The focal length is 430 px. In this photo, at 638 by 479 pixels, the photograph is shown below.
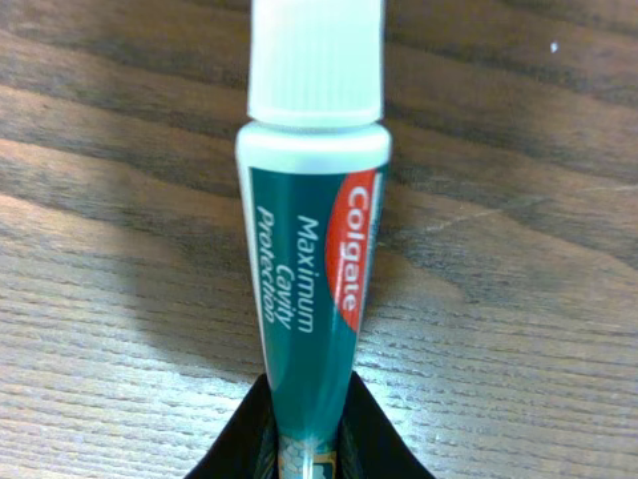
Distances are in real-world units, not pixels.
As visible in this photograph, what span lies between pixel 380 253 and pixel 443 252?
0.013 meters

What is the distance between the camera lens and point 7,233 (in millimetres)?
86

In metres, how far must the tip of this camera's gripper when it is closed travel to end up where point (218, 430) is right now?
0.025

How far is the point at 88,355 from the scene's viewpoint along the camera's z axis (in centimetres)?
9.7

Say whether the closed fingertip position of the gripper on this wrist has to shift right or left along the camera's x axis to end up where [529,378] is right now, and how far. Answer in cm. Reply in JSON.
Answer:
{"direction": "right", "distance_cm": 5.4}

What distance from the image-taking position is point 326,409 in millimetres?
74

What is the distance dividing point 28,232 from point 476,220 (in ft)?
0.301

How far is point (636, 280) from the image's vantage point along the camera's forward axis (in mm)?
94

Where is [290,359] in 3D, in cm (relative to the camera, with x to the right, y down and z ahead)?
(-0.5, 1.9, 6.9)

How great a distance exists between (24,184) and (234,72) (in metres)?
0.048

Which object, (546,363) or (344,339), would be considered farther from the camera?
(546,363)

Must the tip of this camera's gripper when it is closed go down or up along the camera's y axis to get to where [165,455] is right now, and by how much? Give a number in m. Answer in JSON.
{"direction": "down", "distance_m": 0.021}

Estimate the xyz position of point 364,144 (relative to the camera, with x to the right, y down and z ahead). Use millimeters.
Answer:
(6, -13, 60)

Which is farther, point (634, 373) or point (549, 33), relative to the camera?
point (634, 373)

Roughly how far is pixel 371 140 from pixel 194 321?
5.8 centimetres

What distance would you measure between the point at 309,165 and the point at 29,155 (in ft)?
0.198

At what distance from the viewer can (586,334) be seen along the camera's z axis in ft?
0.322

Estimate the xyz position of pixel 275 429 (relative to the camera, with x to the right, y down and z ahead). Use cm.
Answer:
(-0.8, 3.5, 7.9)

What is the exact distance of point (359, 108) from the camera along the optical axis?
61 mm

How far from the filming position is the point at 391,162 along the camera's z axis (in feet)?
0.274

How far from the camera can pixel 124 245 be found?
88 millimetres

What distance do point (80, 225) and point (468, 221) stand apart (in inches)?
3.11

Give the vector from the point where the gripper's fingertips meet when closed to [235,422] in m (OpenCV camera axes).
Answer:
(-0.009, -0.003, -0.022)

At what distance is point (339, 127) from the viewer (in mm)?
60
